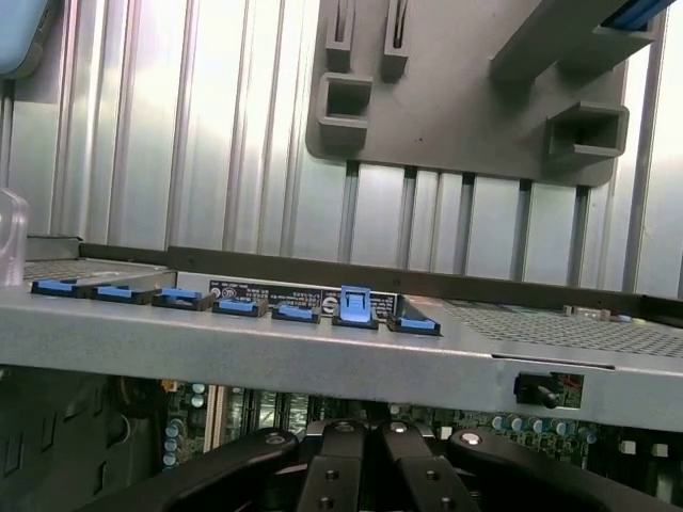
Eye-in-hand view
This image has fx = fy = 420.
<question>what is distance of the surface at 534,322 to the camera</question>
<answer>Approximately 201 mm.</answer>
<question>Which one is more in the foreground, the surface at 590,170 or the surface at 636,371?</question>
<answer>The surface at 636,371.</answer>
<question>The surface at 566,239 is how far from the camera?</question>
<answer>Approximately 287 mm.</answer>
